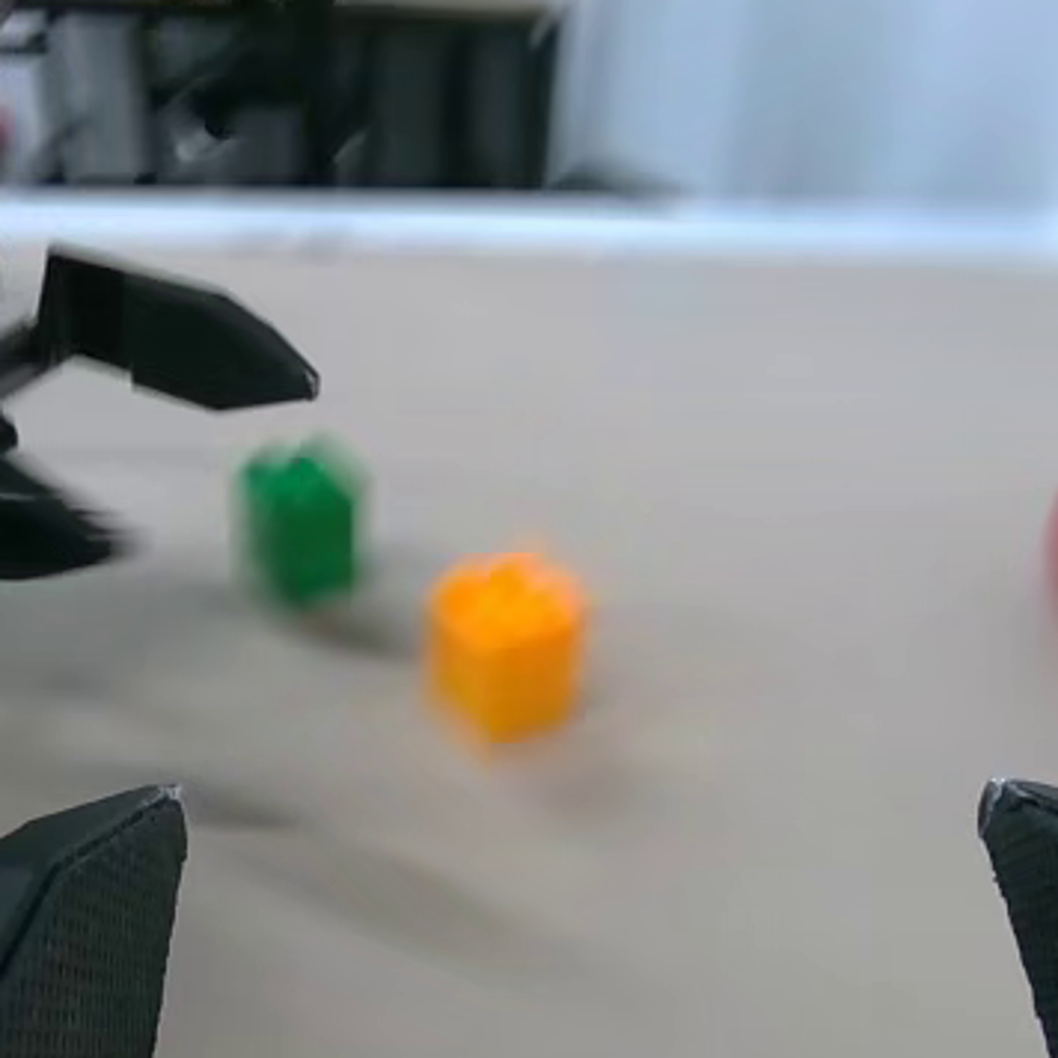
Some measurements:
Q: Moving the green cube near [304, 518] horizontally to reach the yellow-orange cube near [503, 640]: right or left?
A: Right.
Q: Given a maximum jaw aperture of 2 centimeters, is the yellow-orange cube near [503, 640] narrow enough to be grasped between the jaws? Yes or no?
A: No.
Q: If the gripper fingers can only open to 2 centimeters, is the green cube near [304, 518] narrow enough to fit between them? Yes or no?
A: No.
